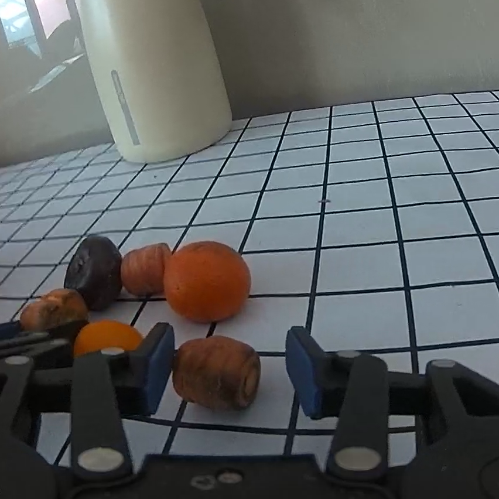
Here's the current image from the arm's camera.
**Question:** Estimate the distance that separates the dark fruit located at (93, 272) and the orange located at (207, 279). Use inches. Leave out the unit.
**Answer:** 2.8

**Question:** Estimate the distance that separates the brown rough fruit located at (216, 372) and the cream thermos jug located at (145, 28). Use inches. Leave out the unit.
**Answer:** 13.4

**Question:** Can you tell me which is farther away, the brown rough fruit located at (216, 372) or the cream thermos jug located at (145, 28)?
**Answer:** cream thermos jug

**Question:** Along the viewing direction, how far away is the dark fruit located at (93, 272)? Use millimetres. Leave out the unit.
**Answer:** 233

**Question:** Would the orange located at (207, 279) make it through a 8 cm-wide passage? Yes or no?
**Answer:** Yes

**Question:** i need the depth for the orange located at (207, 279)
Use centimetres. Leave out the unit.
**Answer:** 20.2

